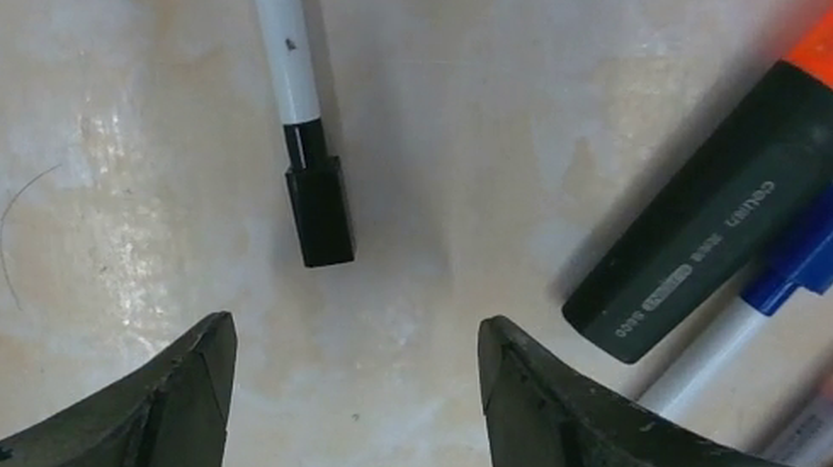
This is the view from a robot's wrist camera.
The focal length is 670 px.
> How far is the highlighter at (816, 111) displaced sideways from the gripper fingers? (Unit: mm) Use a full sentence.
The left/right gap between the gripper fingers and the highlighter at (816, 111) measures 92 mm right.
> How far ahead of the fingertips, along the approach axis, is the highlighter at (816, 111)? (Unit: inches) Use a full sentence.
The approach depth from the fingertips to the highlighter at (816, 111) is about 1.0 in.
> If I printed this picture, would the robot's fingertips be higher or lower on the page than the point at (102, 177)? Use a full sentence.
The robot's fingertips are lower in the picture.
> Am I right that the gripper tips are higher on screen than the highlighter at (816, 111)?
No.
